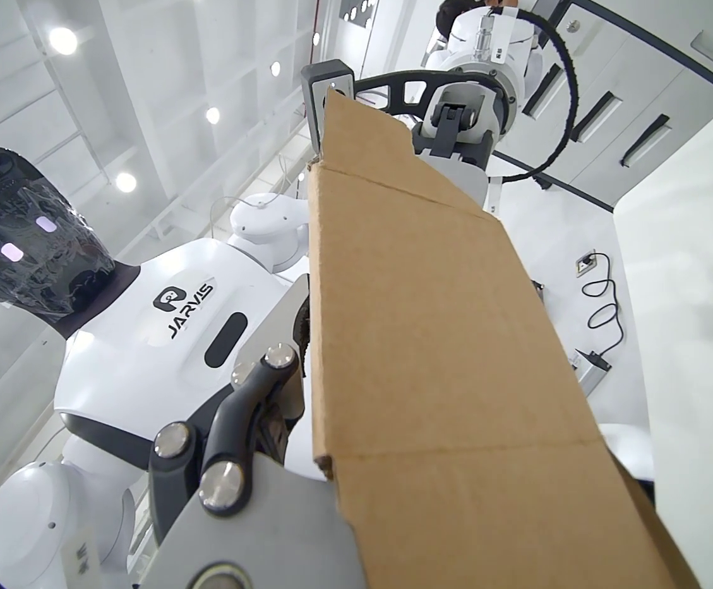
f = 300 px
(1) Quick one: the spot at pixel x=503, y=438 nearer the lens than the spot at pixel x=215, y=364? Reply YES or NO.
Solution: YES
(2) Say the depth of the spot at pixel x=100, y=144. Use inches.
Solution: About 137.2 inches
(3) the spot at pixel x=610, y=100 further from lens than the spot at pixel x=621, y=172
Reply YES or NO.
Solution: NO
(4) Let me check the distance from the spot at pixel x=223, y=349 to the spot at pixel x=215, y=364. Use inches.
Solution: About 0.7 inches
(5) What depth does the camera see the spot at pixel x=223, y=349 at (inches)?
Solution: About 13.3 inches
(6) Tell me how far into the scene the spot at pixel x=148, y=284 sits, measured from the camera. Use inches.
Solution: About 13.7 inches
